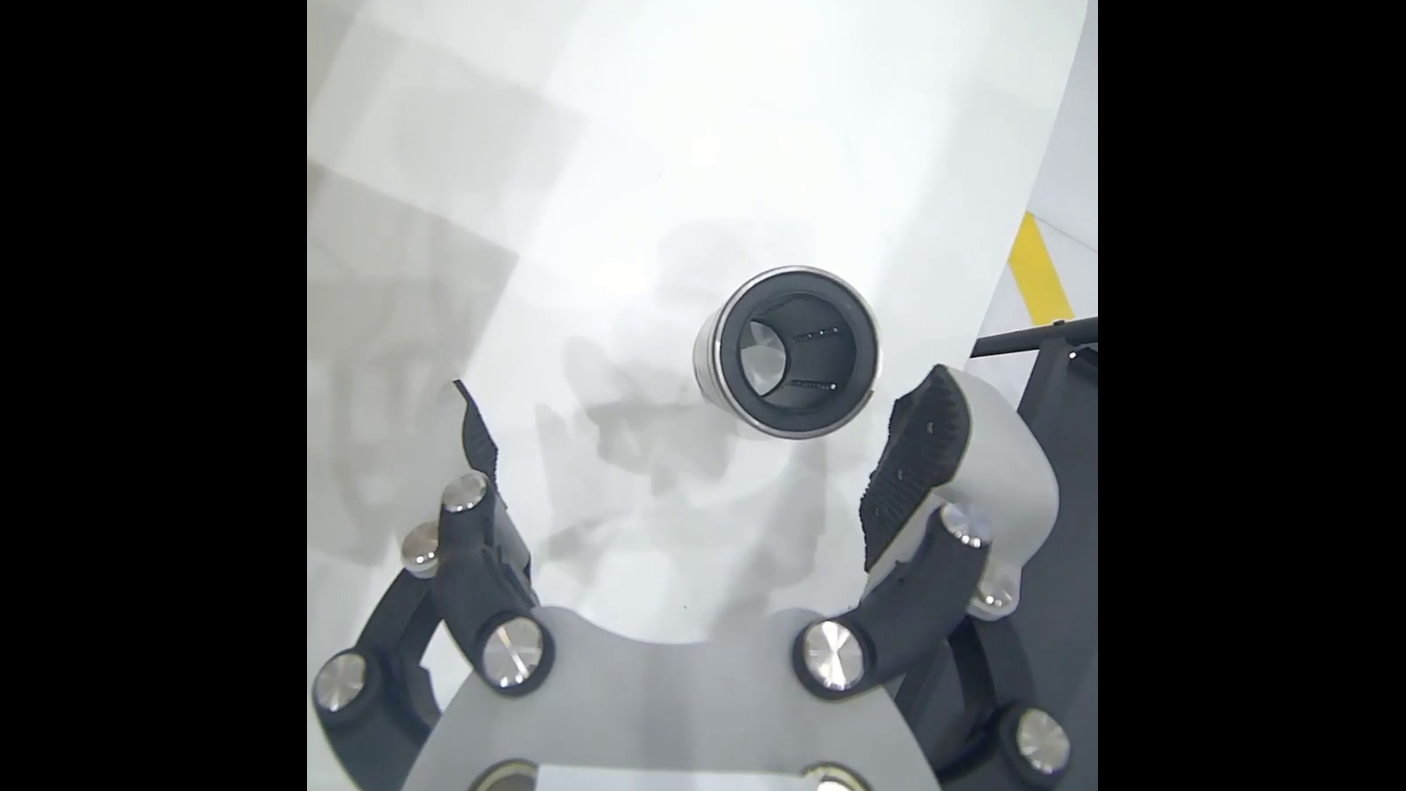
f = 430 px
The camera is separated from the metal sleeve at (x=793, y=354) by 179 mm.
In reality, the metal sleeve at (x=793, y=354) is 51 mm wide.
